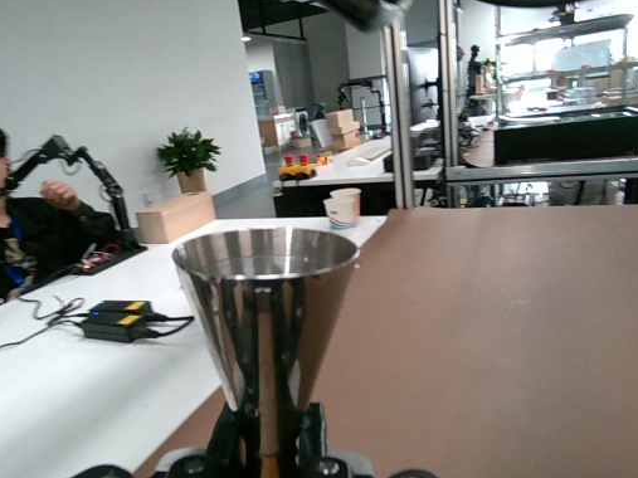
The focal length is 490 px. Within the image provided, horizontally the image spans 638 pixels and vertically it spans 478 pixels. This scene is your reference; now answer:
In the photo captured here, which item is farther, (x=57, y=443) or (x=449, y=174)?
(x=449, y=174)

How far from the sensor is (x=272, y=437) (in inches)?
4.87

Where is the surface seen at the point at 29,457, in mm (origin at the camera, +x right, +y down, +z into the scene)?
(-317, 239, 508)

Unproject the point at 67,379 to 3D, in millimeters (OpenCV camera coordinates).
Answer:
(-357, 199, 667)

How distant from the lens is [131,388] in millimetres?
626

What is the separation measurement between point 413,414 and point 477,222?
0.72 meters

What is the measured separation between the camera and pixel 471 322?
26.38 inches

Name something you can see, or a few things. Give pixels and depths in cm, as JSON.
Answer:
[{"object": "funnel", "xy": [264, 294], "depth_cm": 10.2}]

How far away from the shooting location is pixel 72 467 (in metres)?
0.48

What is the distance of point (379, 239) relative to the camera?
108.2cm

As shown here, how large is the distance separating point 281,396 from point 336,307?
26 mm

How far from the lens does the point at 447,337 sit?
2.086 feet

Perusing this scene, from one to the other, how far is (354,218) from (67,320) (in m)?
0.67

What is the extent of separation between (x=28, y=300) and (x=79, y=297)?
12.5 cm

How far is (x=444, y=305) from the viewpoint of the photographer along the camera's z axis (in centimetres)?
73.2

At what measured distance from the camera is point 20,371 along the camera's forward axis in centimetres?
71.0

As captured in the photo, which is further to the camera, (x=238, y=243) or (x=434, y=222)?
(x=434, y=222)

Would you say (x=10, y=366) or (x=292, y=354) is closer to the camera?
(x=292, y=354)
